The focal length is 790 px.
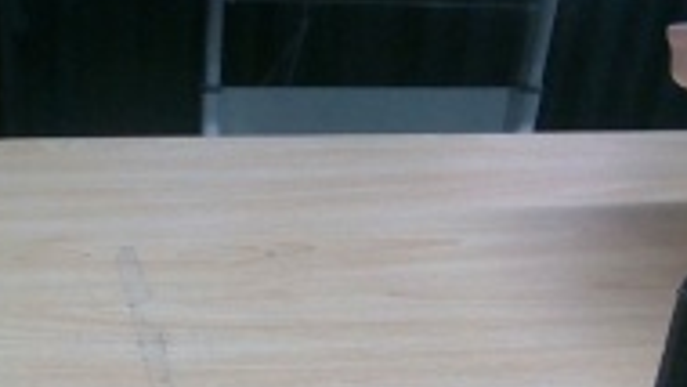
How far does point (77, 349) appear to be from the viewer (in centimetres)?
26.3

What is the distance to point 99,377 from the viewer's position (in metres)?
0.247

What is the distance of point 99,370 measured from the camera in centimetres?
25.2

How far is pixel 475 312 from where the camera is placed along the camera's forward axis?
32.4cm

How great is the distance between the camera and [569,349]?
12.01 inches

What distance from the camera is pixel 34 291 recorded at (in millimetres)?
297

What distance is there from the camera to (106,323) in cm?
28.1

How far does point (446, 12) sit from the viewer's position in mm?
1535
